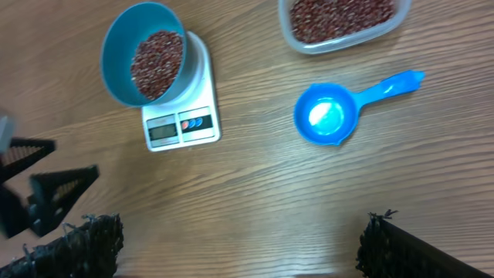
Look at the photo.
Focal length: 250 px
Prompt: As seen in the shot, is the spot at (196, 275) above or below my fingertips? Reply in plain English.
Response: The spot at (196, 275) appears below the fingertips in the shot.

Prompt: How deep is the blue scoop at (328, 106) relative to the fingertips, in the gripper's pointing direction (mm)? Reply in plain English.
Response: Counting only the direction the gripper points, the blue scoop at (328, 106) is ahead of the jaw tips by 293 millimeters.

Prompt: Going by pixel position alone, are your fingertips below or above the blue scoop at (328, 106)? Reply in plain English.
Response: The fingertips appear below the blue scoop at (328, 106) in the shot.

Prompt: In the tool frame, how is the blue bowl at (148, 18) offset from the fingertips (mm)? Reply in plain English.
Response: In the end effector's frame, the offset from the fingertips to the blue bowl at (148, 18) is 166 millimeters left, 81 millimeters up and 395 millimeters forward.

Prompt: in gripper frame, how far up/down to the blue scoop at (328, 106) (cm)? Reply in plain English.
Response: The TCP, moving up or down in the end effector's frame to center on the blue scoop at (328, 106), needs to go 4.4 centimeters down.

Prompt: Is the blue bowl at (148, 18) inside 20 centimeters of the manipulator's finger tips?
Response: no

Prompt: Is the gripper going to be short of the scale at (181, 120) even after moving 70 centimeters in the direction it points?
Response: no

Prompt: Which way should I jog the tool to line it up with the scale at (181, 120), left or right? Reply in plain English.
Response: The lateral correction needed for the scale at (181, 120) is to the left.

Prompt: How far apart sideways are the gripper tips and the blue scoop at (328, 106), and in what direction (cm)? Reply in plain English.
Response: The lateral shift required before the jaws line up with the blue scoop at (328, 106) is 12.4 centimeters right.

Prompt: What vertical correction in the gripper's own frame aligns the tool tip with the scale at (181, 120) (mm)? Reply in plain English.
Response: The up/down move of the end effector in its own frame that lines it up with the scale at (181, 120) is 92 millimeters down.

